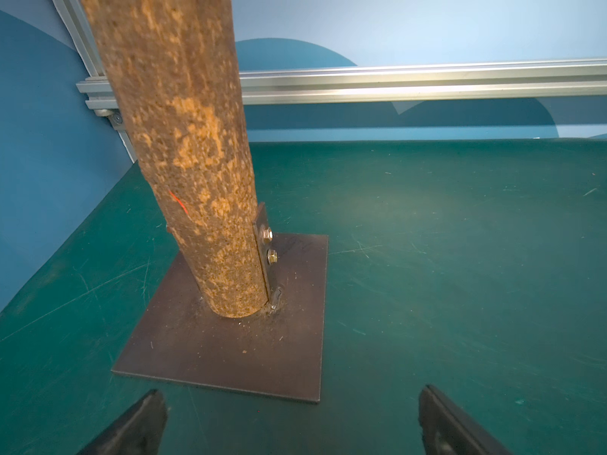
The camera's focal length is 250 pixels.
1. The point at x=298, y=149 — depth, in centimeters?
36.5 cm
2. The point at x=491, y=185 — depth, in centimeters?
29.8 cm
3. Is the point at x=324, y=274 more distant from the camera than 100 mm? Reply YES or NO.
YES
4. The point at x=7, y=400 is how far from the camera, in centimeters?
15.0 cm
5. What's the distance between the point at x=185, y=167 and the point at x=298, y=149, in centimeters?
27.6 cm
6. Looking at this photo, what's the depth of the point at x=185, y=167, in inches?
4.1 in
